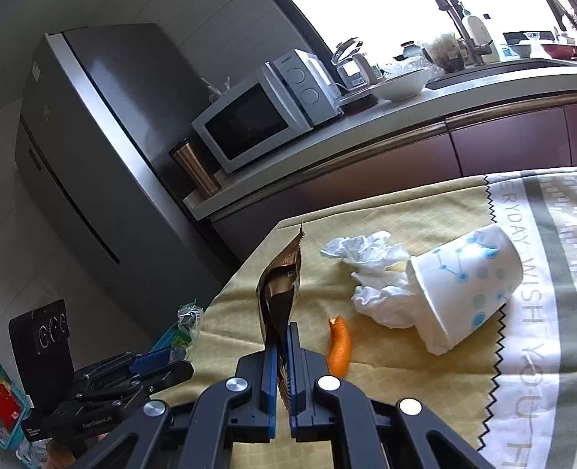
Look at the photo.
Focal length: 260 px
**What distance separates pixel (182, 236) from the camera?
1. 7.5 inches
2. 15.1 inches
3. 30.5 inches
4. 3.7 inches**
3. 30.5 inches

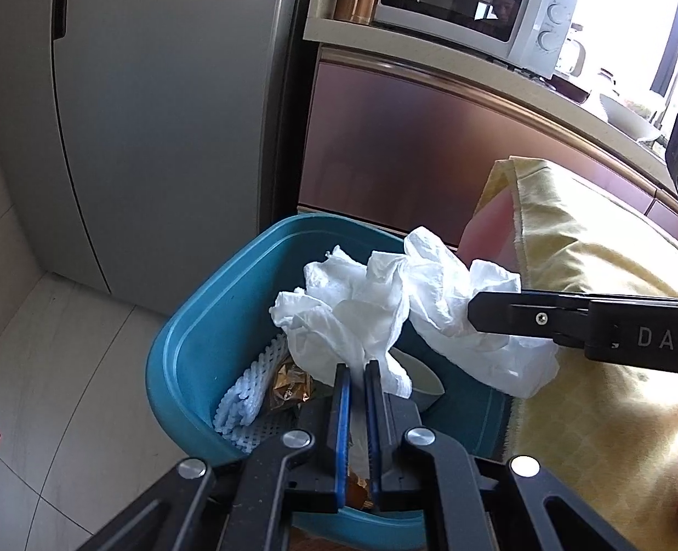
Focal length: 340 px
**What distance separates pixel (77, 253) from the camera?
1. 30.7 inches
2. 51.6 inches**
1. 30.7 inches

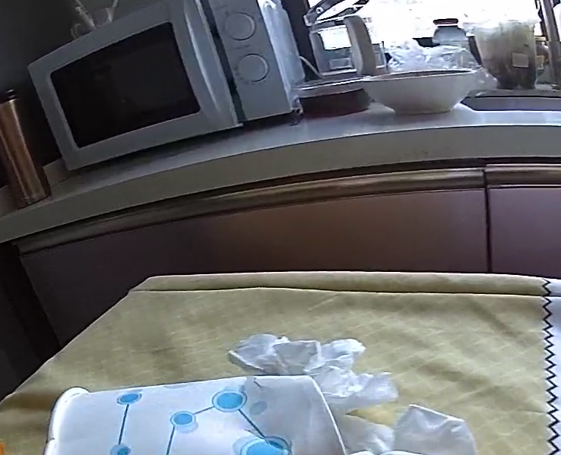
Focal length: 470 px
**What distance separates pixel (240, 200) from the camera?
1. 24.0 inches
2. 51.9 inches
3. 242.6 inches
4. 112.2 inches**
1. 24.0 inches

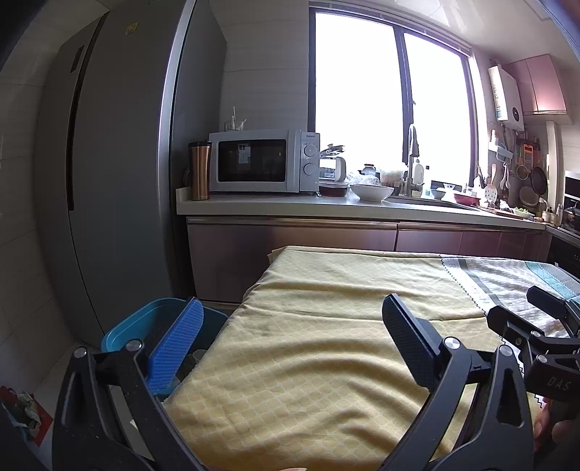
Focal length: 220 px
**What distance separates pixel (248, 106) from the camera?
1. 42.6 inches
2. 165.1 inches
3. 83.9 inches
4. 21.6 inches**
1. 42.6 inches

